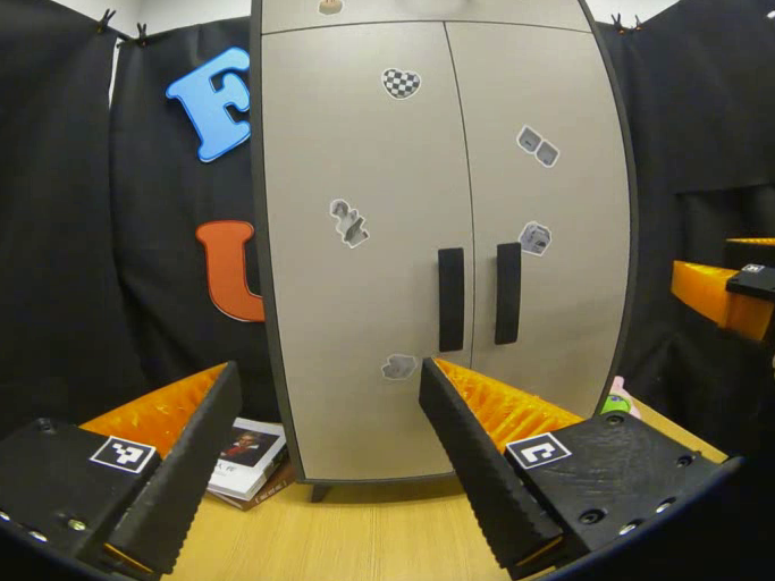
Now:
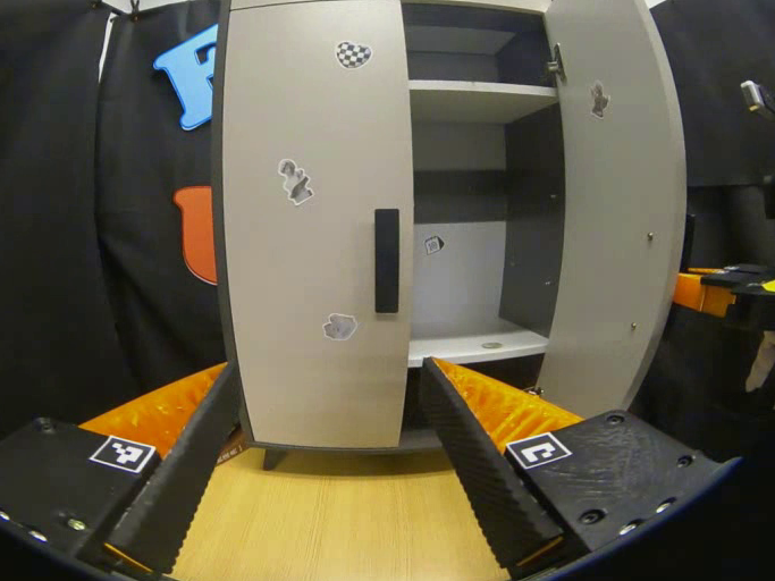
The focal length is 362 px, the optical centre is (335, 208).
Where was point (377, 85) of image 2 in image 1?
[428, 116]
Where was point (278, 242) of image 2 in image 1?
[333, 286]
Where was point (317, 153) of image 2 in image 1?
[369, 190]
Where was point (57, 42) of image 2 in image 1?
[63, 69]
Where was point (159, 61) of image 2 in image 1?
[172, 89]
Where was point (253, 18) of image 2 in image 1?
[288, 43]
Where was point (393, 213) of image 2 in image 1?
[457, 253]
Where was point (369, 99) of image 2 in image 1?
[421, 131]
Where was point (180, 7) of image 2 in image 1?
[190, 31]
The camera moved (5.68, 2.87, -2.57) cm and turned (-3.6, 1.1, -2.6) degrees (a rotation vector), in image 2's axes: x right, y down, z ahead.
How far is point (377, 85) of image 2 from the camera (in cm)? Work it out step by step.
Match in image 1: (428, 116)
Lens distortion: too large to triangulate
Estimated depth ≈ 43.0 cm
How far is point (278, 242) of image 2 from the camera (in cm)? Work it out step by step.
Match in image 1: (333, 286)
Lens distortion: too large to triangulate
Estimated depth ≈ 44.5 cm
